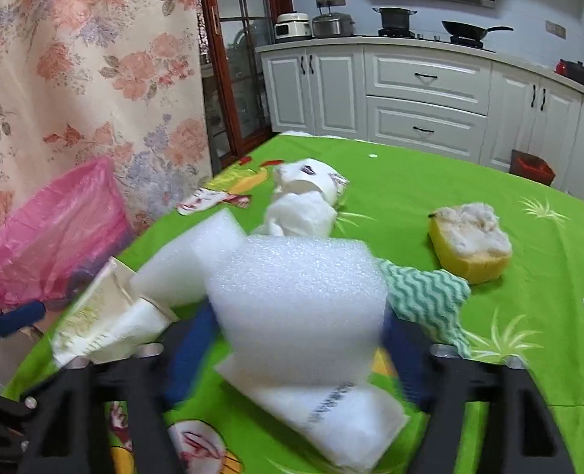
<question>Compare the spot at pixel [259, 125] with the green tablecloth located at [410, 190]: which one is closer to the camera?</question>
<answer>green tablecloth located at [410, 190]</answer>
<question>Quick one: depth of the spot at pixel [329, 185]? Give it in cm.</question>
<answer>21.1</answer>
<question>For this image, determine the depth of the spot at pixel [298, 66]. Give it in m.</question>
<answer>1.519</answer>
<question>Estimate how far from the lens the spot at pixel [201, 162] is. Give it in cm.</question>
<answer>65.5</answer>
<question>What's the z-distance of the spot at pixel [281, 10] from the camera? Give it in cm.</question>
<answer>164.9</answer>
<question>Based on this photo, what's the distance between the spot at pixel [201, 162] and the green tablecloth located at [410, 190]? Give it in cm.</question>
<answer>55.5</answer>
